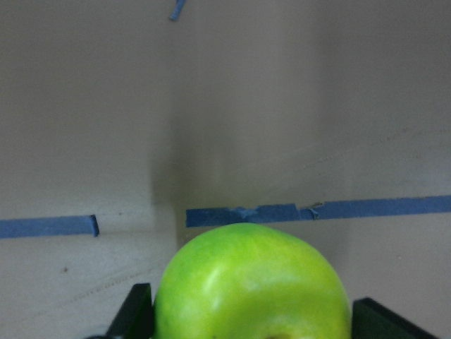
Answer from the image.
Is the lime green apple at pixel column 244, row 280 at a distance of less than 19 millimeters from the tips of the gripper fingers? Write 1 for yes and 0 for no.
0

